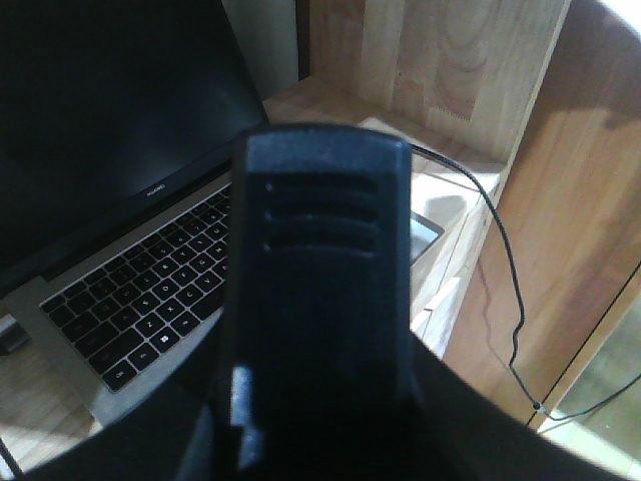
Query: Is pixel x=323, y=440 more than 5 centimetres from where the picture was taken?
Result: yep
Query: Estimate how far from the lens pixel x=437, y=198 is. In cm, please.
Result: Pixel x=437, y=198 sits about 50.8 centimetres away.
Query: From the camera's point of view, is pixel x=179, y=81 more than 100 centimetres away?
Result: nope
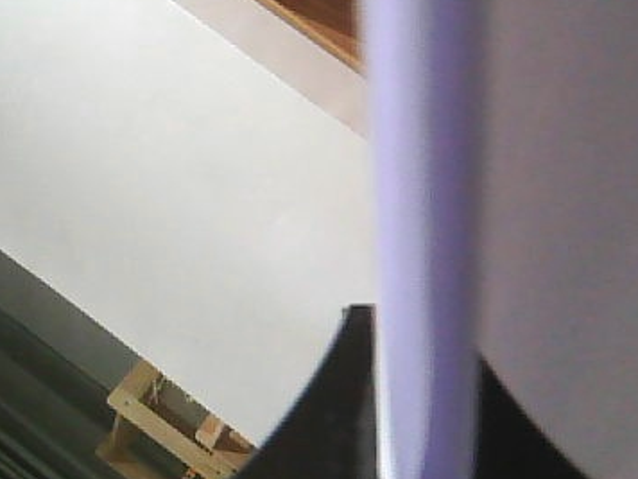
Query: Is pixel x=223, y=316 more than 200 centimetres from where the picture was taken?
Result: nope
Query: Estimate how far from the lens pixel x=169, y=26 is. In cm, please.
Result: Pixel x=169, y=26 sits about 92.1 centimetres away.
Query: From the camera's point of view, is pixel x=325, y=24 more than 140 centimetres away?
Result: nope
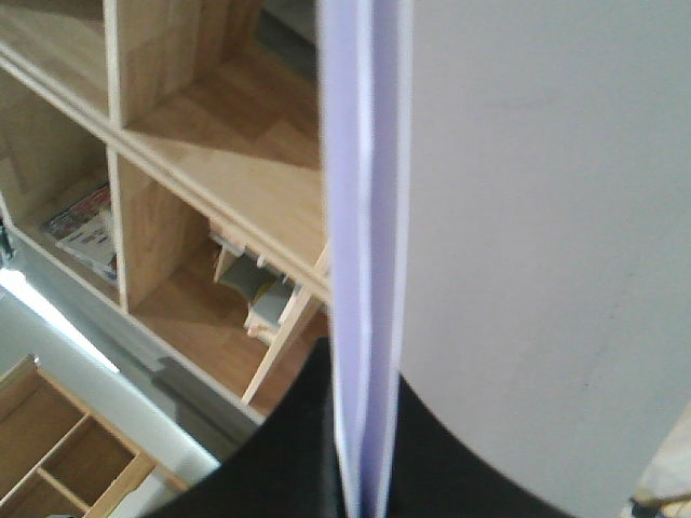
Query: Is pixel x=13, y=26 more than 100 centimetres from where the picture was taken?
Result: nope
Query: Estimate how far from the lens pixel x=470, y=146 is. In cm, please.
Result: Pixel x=470, y=146 sits about 37.7 centimetres away.
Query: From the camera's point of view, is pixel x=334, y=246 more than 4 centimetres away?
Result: yep
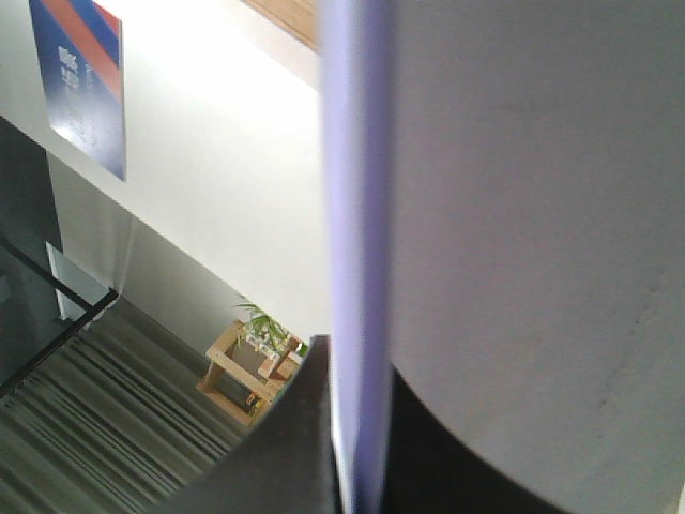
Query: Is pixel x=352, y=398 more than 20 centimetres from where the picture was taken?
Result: nope
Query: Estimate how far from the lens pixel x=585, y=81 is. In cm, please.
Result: Pixel x=585, y=81 sits about 26.3 centimetres away.
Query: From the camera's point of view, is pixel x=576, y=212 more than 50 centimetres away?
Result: nope
